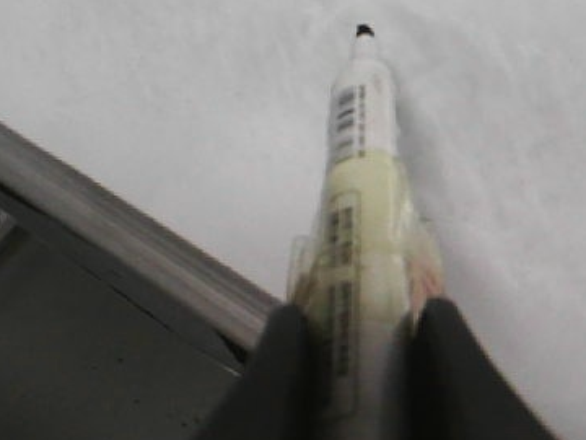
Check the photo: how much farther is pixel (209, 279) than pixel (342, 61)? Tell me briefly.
It's 48 millimeters farther away.
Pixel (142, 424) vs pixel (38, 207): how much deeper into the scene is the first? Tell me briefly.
Estimated 821 millimeters.
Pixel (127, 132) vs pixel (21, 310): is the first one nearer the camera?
yes
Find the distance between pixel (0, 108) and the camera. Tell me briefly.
299 millimeters, roughly.
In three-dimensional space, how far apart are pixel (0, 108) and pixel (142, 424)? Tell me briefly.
Looks like 879 millimeters.
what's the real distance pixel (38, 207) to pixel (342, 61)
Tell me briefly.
~138 millimeters
